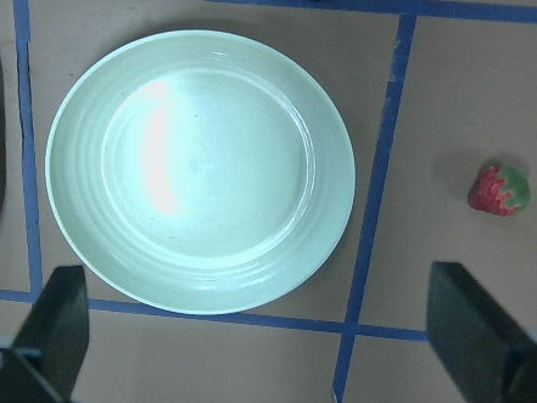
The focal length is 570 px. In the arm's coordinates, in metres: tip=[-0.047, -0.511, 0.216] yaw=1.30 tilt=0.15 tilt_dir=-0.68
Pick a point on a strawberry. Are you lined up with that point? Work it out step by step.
Strawberry: pixel (499, 192)
Spot straight below the gripper: (260, 90)
Error right in the image ≈ 0.146 m
Error up in the image ≈ -0.060 m
Image right, in the arm's axes = (cos(yaw), sin(yaw)) = (cos(1.30), sin(1.30)) = (0.267, 0.964)
Image up, in the arm's axes = (-sin(yaw), cos(yaw)) = (-0.964, 0.267)
Move = error right × image right + error up × image up = 0.146 × (0.267, 0.964) + (-0.060) × (-0.964, 0.267) = (0.097, 0.125) m
New position = tip + move = (-0.047, -0.511) + (0.097, 0.125) = (0.050, -0.386) m
Distance to move = √(0.097² + 0.125²) = 0.158 m
Lined up (within 0.02 m)? 0.158 ≥ 0.02, so no
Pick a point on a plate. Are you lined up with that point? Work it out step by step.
Plate: pixel (201, 160)
Spot straight below the gripper: (260, 90)
Error right in the image ≈ -0.038 m
Error up in the image ≈ -0.049 m
Image right, in the arm's axes = (cos(yaw), sin(yaw)) = (cos(1.30), sin(1.30)) = (0.267, 0.964)
Image up, in the arm's axes = (-sin(yaw), cos(yaw)) = (-0.964, 0.267)
Move = error right × image right + error up × image up = -0.038 × (0.267, 0.964) + (-0.049) × (-0.964, 0.267) = (0.037, -0.050) m
New position = tip + move = (-0.047, -0.511) + (0.037, -0.050) = (-0.010, -0.561) m
Distance to move = √(0.037² + (-0.050)²) = 0.062 m
Lined up (within 0.02 m)? 0.062 ≥ 0.02, so no
